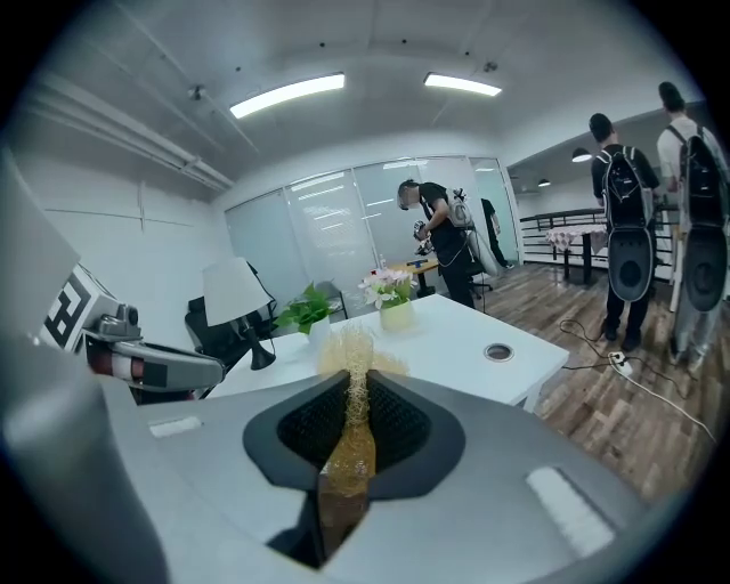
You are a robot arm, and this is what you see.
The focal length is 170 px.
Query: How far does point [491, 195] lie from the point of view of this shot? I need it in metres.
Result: Close to 2.49 m.
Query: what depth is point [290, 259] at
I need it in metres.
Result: Approximately 2.42 m.
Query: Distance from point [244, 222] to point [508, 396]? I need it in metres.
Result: Roughly 3.15 m in a straight line.
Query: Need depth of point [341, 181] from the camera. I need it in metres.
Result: Looks like 2.28 m.
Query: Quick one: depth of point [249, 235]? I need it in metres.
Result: Somewhere near 2.30 m.
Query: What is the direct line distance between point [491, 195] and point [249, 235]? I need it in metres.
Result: Best guess: 4.17 m.
